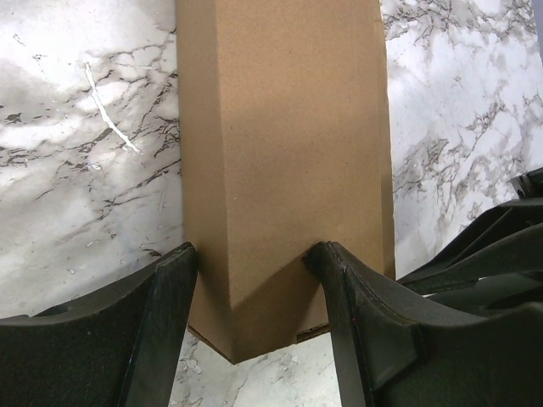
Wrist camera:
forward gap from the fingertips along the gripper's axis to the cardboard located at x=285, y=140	30mm.
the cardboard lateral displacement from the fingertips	12mm right.
